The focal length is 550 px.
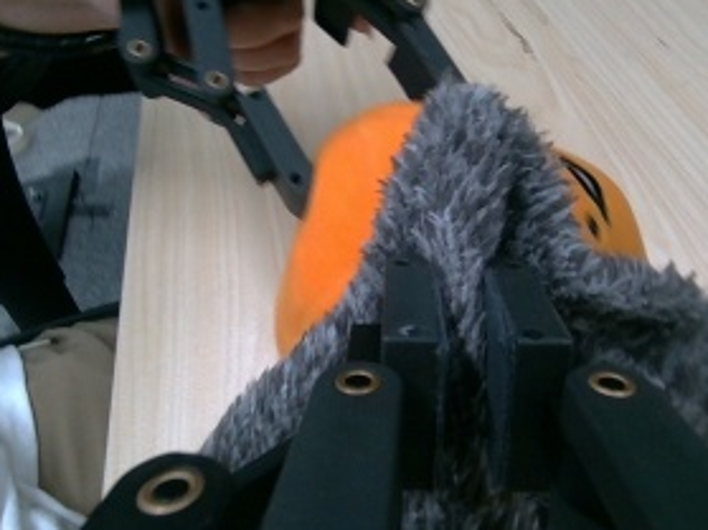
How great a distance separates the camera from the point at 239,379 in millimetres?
244

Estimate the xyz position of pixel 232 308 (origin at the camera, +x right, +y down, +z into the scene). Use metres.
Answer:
(-0.057, 0.020, 0.268)

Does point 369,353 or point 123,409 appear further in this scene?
point 123,409

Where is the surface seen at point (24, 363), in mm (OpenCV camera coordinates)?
(-210, 63, 370)

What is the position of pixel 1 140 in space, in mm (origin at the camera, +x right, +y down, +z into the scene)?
(-258, -92, 423)

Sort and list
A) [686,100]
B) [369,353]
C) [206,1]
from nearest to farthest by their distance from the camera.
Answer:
[369,353] < [206,1] < [686,100]

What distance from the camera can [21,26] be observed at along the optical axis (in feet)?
0.928

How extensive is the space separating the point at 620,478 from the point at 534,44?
1.190 ft

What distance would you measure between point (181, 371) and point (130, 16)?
151 millimetres

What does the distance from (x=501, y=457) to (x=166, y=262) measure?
250mm

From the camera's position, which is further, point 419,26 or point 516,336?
point 419,26

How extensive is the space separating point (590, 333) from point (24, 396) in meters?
0.349

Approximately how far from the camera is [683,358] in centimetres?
8.8

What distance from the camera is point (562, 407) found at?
0.068 m

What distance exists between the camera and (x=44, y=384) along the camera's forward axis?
0.348 meters

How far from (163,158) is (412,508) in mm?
311

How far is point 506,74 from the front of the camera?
0.342m

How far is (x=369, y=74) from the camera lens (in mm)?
368

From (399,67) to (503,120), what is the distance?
3.33 inches

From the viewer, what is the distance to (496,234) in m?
0.097

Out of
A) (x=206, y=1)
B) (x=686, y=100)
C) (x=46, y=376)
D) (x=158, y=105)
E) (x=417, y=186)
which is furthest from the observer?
(x=158, y=105)

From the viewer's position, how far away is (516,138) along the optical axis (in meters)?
0.107

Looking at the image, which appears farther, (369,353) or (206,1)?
(206,1)
